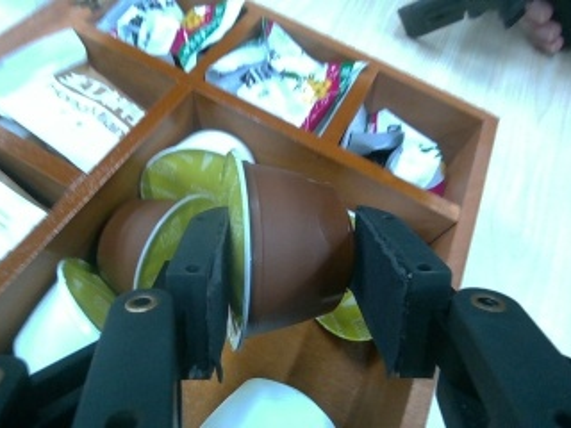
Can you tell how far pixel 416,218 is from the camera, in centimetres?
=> 16.0 centimetres from the camera.
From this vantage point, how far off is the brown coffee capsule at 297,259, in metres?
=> The camera is 0.089 metres from the brown coffee capsule at 297,259.
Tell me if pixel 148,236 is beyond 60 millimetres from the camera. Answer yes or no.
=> Yes.
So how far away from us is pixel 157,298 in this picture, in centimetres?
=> The depth is 6.9 centimetres.
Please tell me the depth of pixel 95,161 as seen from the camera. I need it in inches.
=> About 5.6 inches from the camera.
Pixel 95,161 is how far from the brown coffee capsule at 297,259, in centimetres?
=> About 9.6 centimetres apart.
